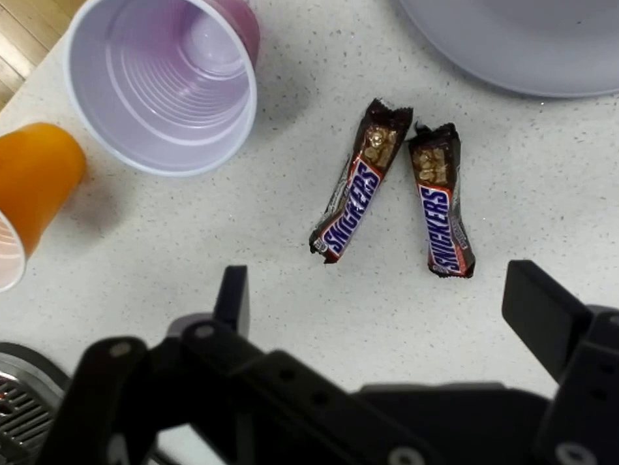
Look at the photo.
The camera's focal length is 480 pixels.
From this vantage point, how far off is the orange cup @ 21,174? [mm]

Its depth is about 304 mm.

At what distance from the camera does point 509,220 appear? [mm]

Maybe 381 mm.

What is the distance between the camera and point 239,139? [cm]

Its depth is about 23.4 cm.

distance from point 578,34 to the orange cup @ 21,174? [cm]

Around 36.4 cm, point to point.

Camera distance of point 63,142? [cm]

Looks like 35.9 cm.

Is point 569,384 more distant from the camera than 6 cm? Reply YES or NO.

YES.

